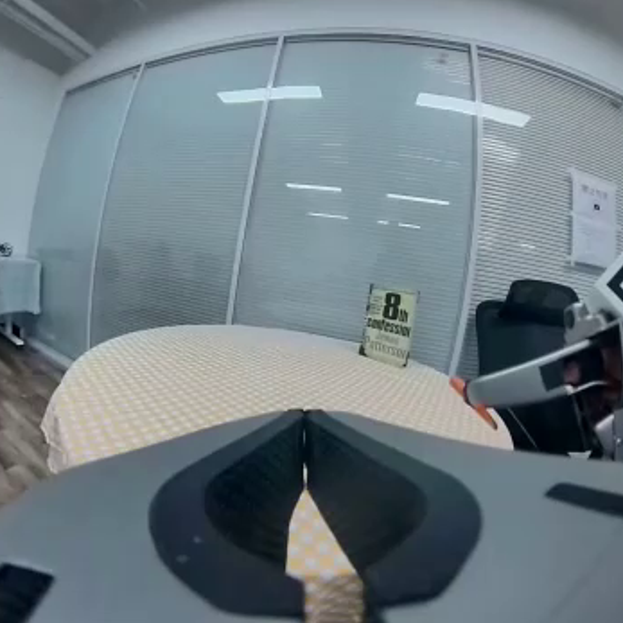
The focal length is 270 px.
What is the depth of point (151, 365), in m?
0.549
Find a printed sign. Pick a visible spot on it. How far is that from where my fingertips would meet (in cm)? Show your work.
Where the fingertips would meet: pixel (312, 404), depth ≈ 11.0 cm
Printed sign: pixel (388, 331), depth ≈ 84.7 cm
Ahead = object depth − fingertip depth = 84.7 − 11.0 = 73.7 cm
Right of the fingertips ≈ 30.1 cm
Down from the fingertips ≈ 11.4 cm
Straight-line distance = √(ahead² + right² + down²) = √(73.7² + 30.1² + 11.4²) = 80.4 cm
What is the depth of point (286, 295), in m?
1.295
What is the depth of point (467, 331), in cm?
108.0
